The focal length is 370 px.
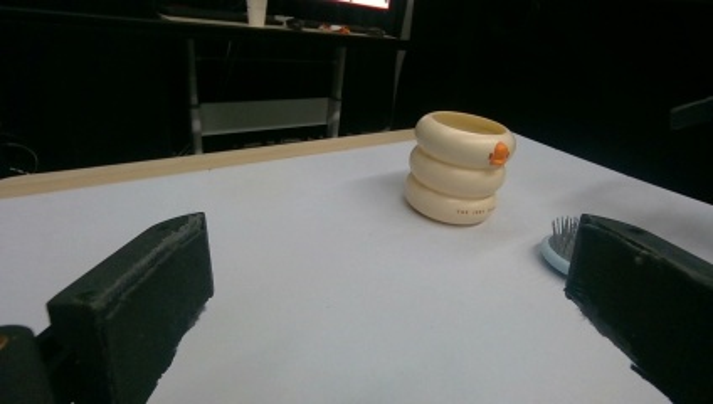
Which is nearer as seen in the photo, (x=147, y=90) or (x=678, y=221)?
(x=678, y=221)

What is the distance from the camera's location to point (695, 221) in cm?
48.0

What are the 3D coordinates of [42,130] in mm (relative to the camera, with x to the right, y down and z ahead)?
(-1094, -250, 1262)

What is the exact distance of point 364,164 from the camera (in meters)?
0.506

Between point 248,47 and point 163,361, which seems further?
point 248,47

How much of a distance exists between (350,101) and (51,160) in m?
1.605

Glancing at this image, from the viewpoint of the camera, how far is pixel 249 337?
0.231 metres

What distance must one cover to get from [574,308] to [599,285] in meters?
0.257

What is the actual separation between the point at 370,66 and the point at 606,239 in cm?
241.4

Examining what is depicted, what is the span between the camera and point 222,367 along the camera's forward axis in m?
0.210

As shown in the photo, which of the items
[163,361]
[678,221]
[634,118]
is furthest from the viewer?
[634,118]

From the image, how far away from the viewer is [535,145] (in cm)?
69.8

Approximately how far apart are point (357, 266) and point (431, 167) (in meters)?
0.130

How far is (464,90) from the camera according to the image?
1616 mm

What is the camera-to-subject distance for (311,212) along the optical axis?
37.5 centimetres

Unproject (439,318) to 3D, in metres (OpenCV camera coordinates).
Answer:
(0.061, 0.086, 0.268)

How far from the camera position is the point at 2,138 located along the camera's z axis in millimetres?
1221

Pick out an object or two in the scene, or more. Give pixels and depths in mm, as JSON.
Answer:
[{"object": "cup", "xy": [459, 167], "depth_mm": 354}]
